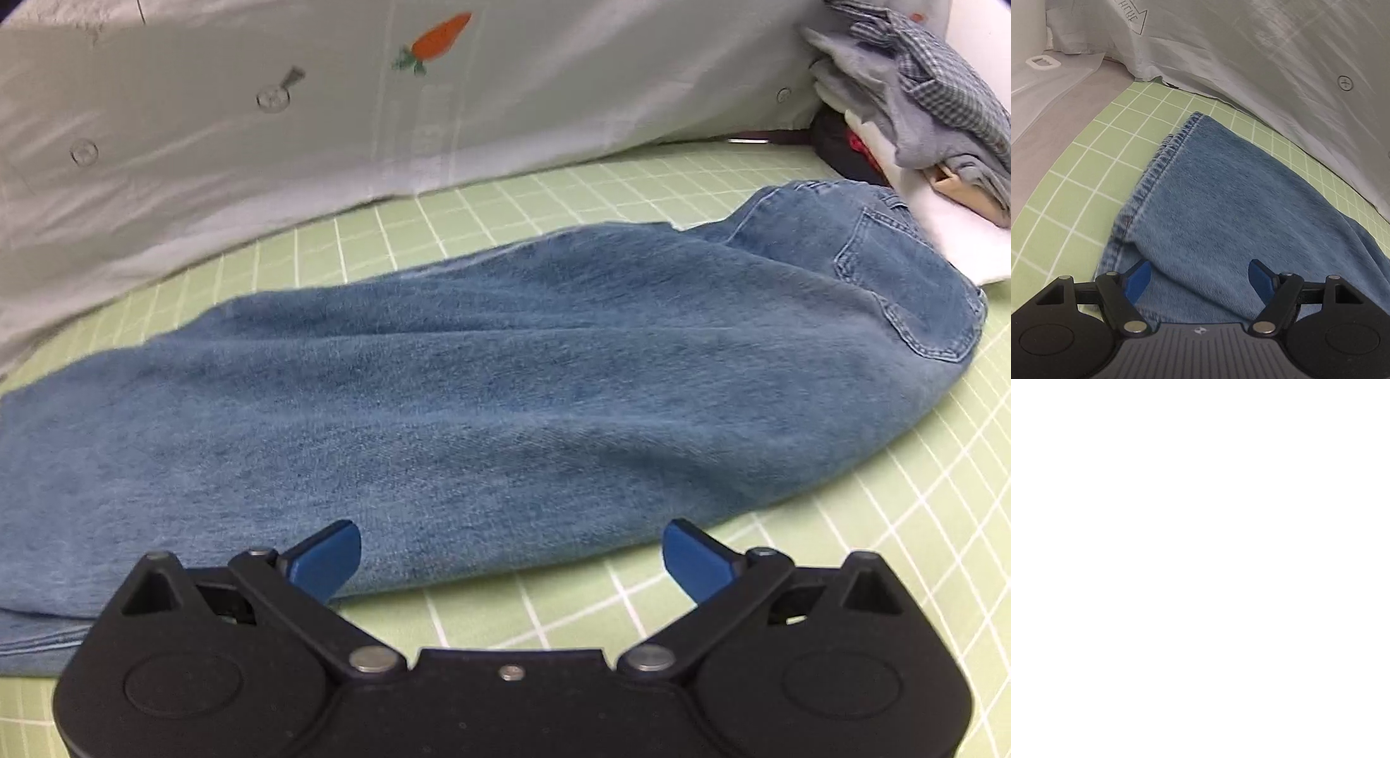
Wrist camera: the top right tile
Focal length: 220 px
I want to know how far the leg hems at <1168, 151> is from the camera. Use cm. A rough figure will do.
I'd estimate 23 cm.
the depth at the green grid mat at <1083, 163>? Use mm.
I'd say 209 mm.
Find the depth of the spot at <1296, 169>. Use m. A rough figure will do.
Maybe 0.33 m.
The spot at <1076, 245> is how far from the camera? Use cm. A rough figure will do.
Roughly 16 cm.
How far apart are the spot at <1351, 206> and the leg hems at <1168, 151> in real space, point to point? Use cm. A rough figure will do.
That's roughly 36 cm.
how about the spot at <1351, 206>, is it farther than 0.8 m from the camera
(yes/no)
No
